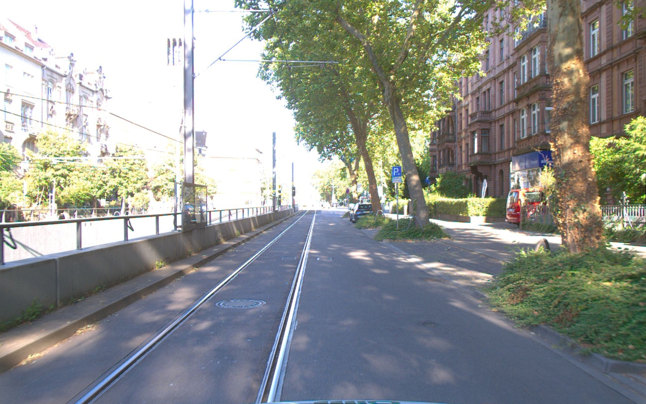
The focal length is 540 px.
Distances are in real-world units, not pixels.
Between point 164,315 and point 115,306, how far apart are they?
0.82 metres

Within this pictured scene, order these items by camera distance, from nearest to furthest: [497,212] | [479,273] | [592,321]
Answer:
1. [592,321]
2. [479,273]
3. [497,212]

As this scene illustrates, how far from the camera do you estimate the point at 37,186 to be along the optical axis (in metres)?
48.9

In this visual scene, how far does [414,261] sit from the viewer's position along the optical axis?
48.2ft

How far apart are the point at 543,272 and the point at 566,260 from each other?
37 centimetres

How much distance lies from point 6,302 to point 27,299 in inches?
17.4

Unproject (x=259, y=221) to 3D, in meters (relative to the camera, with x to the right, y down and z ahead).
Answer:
(-3.98, 1.25, 31.64)

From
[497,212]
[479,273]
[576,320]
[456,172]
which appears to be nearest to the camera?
[576,320]

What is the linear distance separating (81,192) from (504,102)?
139ft

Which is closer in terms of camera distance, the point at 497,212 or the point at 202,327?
the point at 202,327

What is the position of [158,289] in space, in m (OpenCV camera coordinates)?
(-2.95, 1.51, 9.46)

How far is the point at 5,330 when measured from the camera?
587cm

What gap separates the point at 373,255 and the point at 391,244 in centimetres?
454

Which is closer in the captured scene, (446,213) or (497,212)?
(497,212)

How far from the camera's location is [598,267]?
24.1ft

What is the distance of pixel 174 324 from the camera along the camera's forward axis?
673cm

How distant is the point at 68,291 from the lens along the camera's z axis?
7.41 metres

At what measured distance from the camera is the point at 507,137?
152 ft

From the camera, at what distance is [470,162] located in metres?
52.5

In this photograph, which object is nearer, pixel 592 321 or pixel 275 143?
pixel 592 321

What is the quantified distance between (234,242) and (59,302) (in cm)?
1219

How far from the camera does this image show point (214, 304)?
8.20m

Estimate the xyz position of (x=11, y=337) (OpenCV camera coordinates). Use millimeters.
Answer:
(-3273, 1364, 5613)
